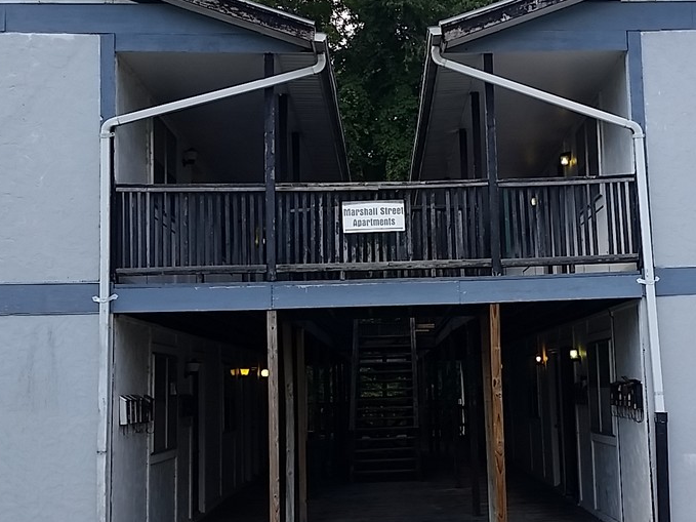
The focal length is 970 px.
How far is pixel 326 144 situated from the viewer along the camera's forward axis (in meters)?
15.3

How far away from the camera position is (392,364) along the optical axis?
1896 cm

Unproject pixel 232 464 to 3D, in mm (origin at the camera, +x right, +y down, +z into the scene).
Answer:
(-1923, 3400, 16600)

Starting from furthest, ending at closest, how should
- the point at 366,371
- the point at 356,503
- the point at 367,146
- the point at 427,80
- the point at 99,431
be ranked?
the point at 367,146 → the point at 366,371 → the point at 356,503 → the point at 427,80 → the point at 99,431

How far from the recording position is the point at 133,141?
36.1 feet

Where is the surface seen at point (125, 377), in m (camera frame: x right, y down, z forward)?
(-2.22, 1.17, 10.05)

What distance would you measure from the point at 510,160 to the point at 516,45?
5.89 metres

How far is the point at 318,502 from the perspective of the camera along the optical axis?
14.7m

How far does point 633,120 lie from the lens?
9766 mm

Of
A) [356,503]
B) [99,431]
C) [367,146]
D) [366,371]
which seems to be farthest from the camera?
[367,146]

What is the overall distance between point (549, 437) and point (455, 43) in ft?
26.2

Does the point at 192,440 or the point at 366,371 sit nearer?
the point at 192,440

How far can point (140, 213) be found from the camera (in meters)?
9.83

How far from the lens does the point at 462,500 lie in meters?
14.0

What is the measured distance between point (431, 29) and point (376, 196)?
1.81m

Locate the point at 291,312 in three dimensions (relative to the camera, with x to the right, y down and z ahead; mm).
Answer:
(-618, 569, 10942)

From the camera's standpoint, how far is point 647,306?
369 inches

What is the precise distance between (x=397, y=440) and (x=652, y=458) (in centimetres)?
887

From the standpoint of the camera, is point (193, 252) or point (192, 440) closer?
point (193, 252)

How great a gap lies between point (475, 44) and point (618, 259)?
8.79ft

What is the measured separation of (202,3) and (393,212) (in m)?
2.79

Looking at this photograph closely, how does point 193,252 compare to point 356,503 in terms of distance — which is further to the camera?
point 356,503

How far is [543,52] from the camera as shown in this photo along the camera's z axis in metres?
10.1
